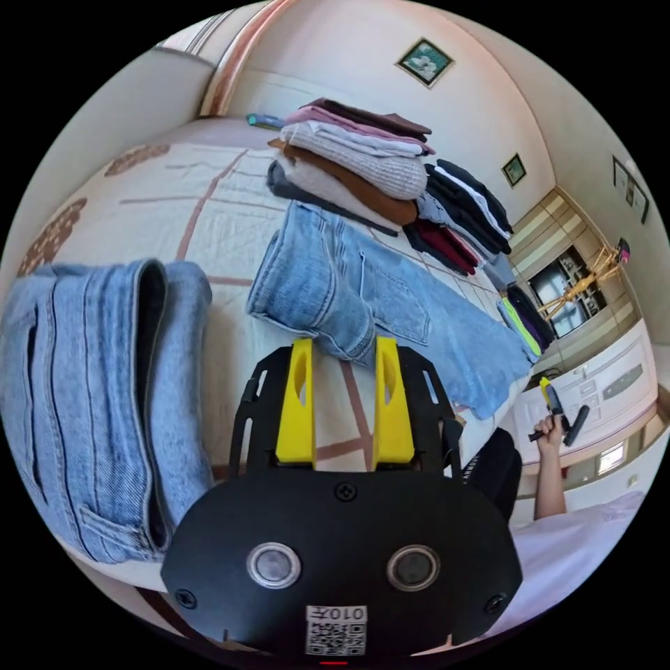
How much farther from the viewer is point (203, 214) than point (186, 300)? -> About 0.140 metres.
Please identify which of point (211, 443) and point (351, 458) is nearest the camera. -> Point (211, 443).
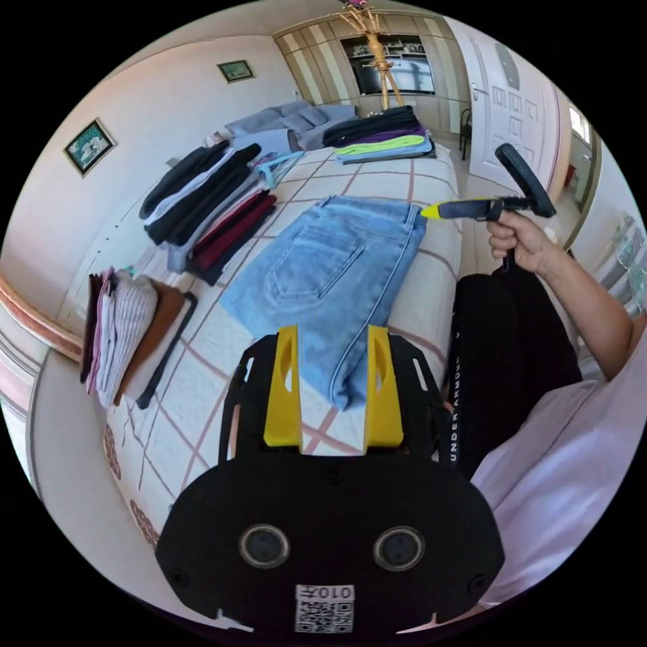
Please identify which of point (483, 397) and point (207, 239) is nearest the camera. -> Point (483, 397).
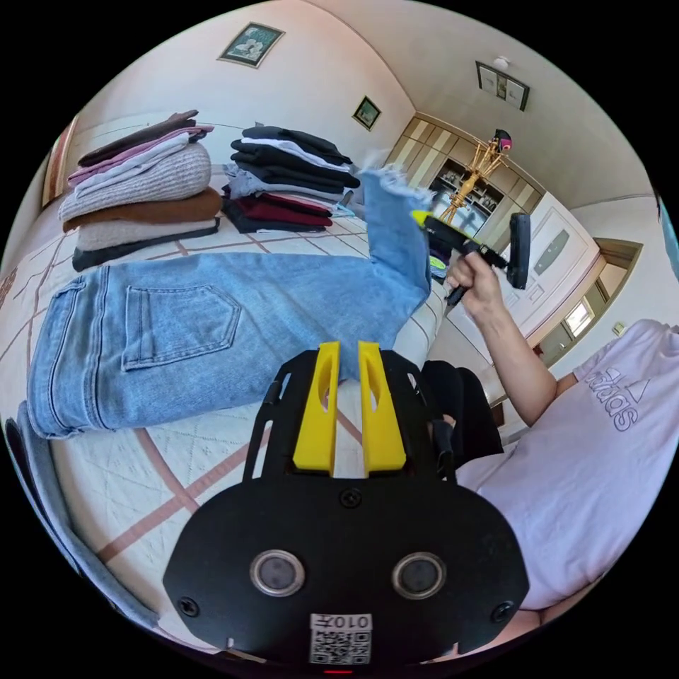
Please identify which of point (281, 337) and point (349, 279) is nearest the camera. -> Point (281, 337).
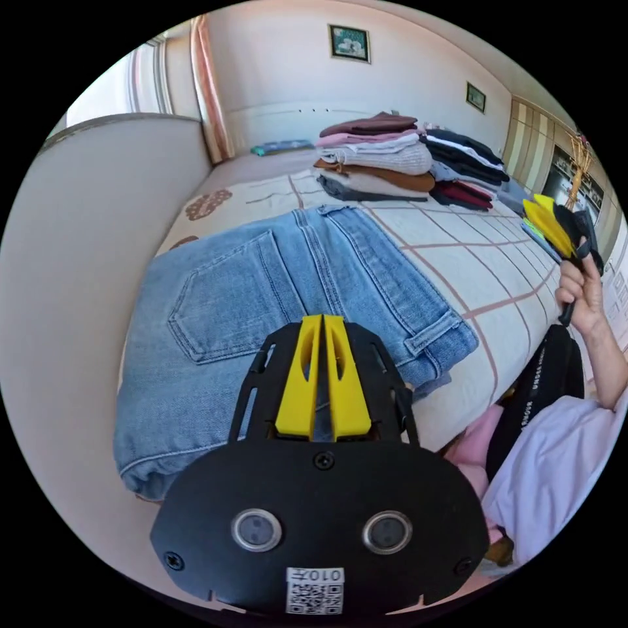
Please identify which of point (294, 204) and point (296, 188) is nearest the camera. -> Point (294, 204).
